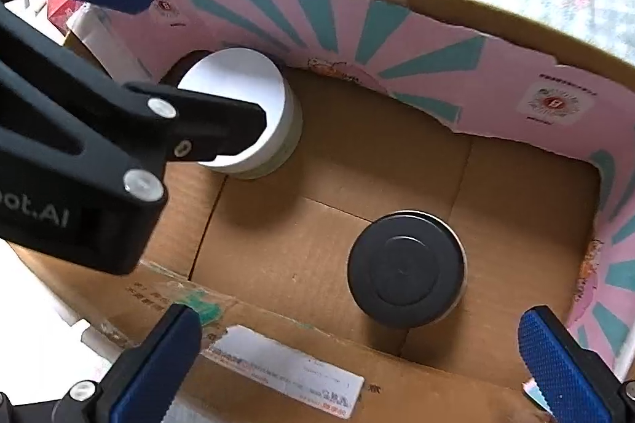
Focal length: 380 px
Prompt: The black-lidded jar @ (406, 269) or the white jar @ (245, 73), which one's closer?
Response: The black-lidded jar.

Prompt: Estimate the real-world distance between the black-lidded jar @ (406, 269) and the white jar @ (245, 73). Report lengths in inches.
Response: 5 in.

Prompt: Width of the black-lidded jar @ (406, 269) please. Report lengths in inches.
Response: 2 in.

